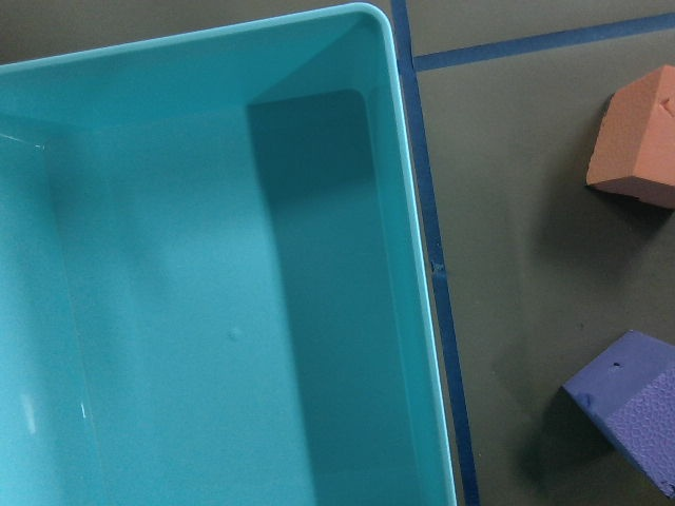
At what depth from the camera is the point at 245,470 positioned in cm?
33.9

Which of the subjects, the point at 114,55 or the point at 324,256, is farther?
the point at 324,256

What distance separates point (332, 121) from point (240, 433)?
22.0 centimetres

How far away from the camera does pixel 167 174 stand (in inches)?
12.86

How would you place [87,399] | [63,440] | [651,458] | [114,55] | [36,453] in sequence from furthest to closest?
1. [87,399]
2. [63,440]
3. [36,453]
4. [651,458]
5. [114,55]

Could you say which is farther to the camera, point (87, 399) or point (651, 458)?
point (87, 399)

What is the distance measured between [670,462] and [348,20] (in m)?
0.290

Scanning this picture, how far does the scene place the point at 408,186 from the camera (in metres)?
0.221

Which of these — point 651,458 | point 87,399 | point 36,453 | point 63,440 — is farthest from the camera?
point 87,399

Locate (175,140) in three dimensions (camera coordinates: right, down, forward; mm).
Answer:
(-107, -76, 325)

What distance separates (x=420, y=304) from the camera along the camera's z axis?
0.227 metres

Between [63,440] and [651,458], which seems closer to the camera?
[651,458]

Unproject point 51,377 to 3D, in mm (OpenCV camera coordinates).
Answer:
(-184, 79, 315)

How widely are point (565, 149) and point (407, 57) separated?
11.8 centimetres

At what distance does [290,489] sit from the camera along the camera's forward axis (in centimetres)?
33.8

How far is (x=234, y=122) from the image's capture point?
323 mm

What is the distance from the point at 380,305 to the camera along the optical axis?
32.7cm

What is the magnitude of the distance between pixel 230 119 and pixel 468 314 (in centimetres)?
20.4

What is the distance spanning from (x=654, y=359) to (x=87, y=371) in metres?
0.361

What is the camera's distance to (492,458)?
33.3 centimetres

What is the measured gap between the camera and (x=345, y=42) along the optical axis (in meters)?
0.248

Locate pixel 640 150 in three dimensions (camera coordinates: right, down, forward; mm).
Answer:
(163, -57, 263)

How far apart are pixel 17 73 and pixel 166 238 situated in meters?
0.131
